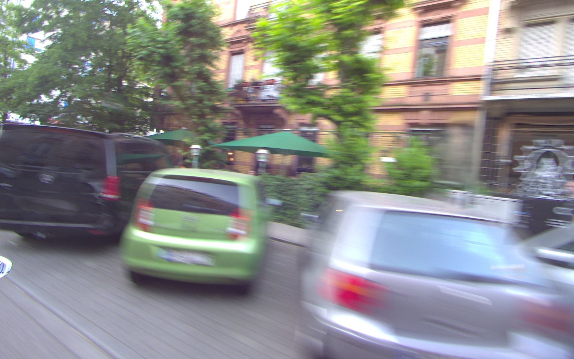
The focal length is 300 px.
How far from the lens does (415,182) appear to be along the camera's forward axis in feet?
21.9

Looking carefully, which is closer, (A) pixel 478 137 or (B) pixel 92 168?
(B) pixel 92 168

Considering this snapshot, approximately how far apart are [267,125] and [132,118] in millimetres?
6577

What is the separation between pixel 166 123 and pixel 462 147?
16.0 m

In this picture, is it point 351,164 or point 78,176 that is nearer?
point 78,176

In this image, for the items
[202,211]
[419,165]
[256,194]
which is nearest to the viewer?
[202,211]

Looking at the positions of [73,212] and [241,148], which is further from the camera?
[241,148]

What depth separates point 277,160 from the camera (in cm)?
1400

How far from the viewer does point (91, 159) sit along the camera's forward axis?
14.7 feet

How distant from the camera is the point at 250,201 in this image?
355cm

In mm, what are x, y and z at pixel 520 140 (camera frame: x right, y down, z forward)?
(9659, -1883, 12279)

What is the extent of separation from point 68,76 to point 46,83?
1115 mm

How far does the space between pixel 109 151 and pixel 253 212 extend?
267 centimetres

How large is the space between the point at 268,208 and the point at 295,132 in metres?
8.67

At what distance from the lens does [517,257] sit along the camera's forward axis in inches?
81.0

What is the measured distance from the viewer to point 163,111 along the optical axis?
18.2 meters

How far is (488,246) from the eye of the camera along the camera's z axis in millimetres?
2334

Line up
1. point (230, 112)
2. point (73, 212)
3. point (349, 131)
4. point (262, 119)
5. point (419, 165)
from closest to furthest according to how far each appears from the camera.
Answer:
point (73, 212) < point (419, 165) < point (349, 131) < point (230, 112) < point (262, 119)

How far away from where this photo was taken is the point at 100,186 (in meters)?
4.41

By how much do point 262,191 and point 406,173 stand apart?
12.5ft

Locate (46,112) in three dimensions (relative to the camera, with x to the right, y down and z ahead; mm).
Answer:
(-10022, -3012, 12229)

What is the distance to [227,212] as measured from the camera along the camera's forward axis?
3.47 metres

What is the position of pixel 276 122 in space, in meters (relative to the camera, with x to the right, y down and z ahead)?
(-0.54, -2.98, 14.09)
